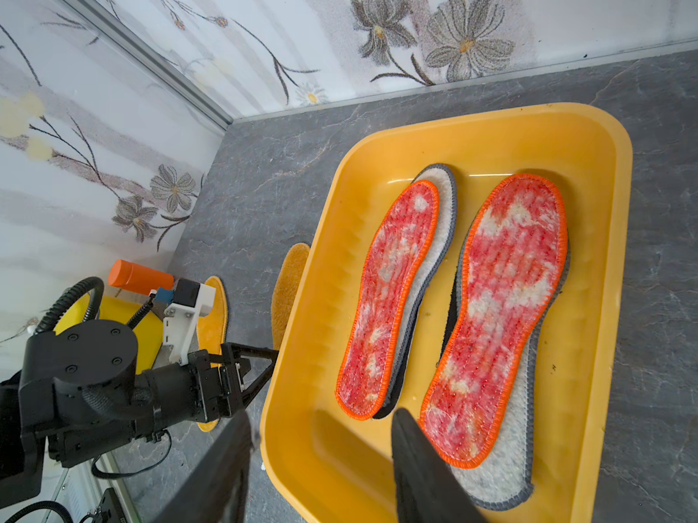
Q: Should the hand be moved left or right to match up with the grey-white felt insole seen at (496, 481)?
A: Right
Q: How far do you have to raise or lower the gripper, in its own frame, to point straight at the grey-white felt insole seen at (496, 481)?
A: Down: 0.148 m
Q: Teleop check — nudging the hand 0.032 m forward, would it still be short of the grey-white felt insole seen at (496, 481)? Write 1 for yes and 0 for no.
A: 1
